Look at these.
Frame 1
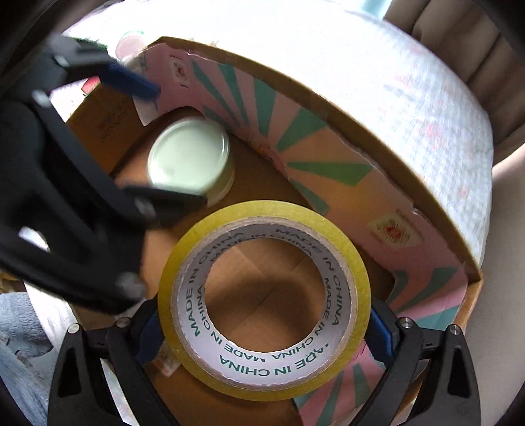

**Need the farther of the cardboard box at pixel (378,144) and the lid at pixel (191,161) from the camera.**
the lid

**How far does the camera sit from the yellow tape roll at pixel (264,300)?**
about 15.8 cm

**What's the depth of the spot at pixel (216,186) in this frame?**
about 14.6 cm

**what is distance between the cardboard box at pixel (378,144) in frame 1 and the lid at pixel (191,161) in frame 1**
about 12.6 cm

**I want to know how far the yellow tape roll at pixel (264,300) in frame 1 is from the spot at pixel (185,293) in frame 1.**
about 8.5 cm

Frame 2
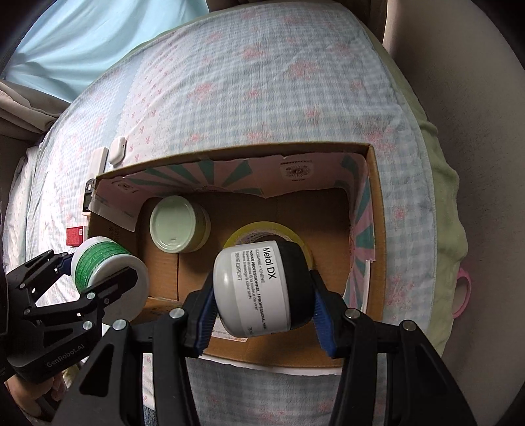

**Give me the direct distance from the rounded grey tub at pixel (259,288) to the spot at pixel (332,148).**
about 11.2 cm

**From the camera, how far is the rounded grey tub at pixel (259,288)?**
about 8.8 cm

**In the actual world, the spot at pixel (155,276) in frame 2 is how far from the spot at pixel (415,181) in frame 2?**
about 38.2 cm

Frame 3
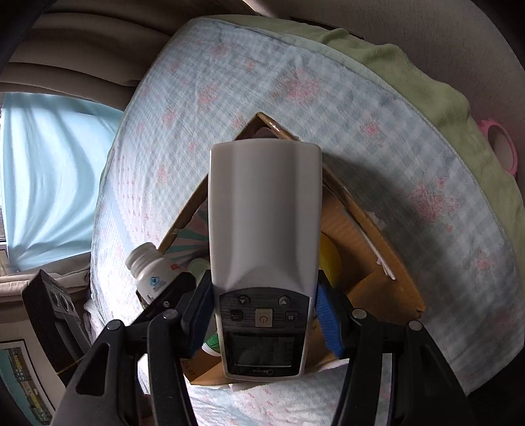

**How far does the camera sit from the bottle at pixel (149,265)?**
about 15.2 cm

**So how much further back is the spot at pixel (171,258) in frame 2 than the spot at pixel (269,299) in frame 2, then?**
about 17.5 cm

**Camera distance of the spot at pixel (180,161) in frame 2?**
about 16.7 cm

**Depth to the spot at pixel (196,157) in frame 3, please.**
about 29.9 cm

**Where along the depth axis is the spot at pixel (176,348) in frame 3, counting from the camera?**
about 6.0 cm

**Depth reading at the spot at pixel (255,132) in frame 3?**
about 13.5 cm

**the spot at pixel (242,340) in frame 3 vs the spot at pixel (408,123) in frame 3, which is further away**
the spot at pixel (408,123) in frame 3

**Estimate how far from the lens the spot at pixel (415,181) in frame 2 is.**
about 19.7 cm

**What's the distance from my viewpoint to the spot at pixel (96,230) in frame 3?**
about 64.4 cm

